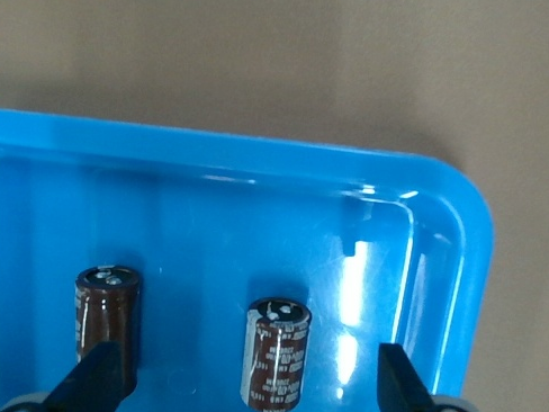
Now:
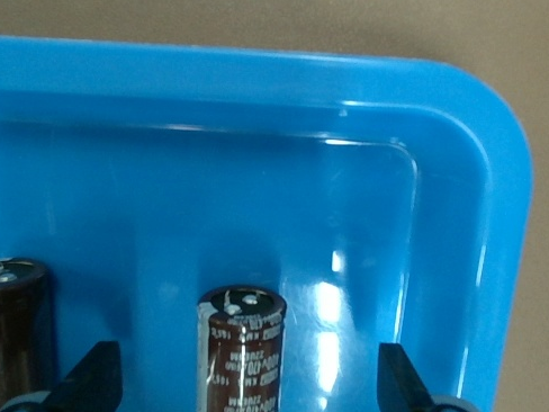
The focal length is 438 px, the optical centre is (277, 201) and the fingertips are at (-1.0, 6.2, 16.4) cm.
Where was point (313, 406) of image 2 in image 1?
[327, 393]
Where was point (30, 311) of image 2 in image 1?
[129, 306]
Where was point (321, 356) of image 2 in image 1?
[335, 355]
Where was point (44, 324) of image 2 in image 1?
[135, 316]
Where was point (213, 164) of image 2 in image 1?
[263, 209]
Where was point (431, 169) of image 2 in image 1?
[423, 224]
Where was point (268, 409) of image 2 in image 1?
[293, 389]
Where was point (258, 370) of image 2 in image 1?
[289, 361]
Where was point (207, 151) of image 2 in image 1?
[259, 199]
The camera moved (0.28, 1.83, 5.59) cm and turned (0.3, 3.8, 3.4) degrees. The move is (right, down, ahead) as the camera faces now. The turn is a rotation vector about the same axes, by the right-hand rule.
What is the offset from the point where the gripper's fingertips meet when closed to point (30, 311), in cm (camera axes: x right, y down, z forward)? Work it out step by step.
Same point in image 1: (129, 306)
Lens distortion: small
Corrected for the turn = (129, 306) rotated by (-0.3, -3.8, -3.4) degrees = (102, 321)
Shift in x = 102 - 30 = 72 px
Pixels from centre = 102 - 277 = -175 px
Depth = (focal length * move right - pixels from centre * move ahead) / shift = (438 * 0.28 - (-175) * 5.59) / 72 = (122.64 - (-978.25)) / 72 = 1100.89 / 72 = 15.3 cm
Right of the camera = (x - centre x) * depth / focal length = (30 - 277) * 15.3 / 438 = -8.6 cm
Down from the camera = (y - centre y) * depth / focal length = (311 - 201) * 15.3 / 438 = 3.8 cm
Offset = (right, down, depth) - fingertips = (-8.6, 3.8, 15.3) - (-1.0, 6.2, 16.4) = (-7.6, -2.4, -1.1) cm
Would the fingertips close on that exact spot? no
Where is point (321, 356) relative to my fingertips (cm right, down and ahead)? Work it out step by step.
Same point in image 1: (335, 355)
Lens distortion: small
Corrected for the turn = (335, 355) rotated by (-0.3, -3.8, -3.4) degrees = (315, 354)
Shift in x = 315 - 321 = -6 px, too small to triangulate
Depth by eye: about 16.9 cm
Right of the camera = (x - centre x) * depth / focal length = (321 - 277) * 16.9 / 438 = 1.7 cm
Down from the camera = (y - centre y) * depth / focal length = (356 - 201) * 16.9 / 438 = 6.0 cm
Offset = (right, down, depth) - fingertips = (1.7, 6.0, 16.9) - (-1.0, 6.2, 16.4) = (2.7, -0.2, 0.5) cm
Would the fingertips close on that exact spot? maybe
